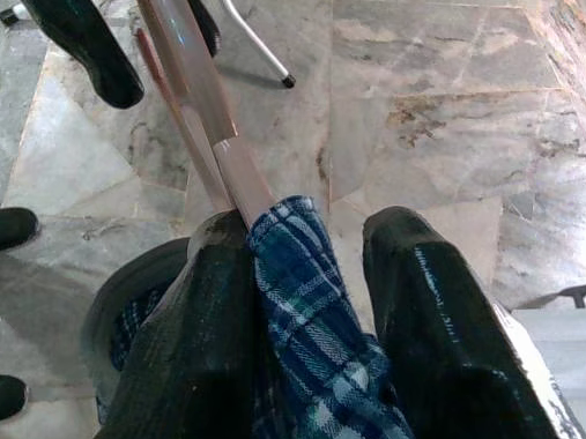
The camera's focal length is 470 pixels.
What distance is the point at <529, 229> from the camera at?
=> Approximately 1.24 m.
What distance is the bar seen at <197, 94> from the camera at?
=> Approximately 0.10 m.
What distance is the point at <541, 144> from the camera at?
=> Approximately 1.37 m.
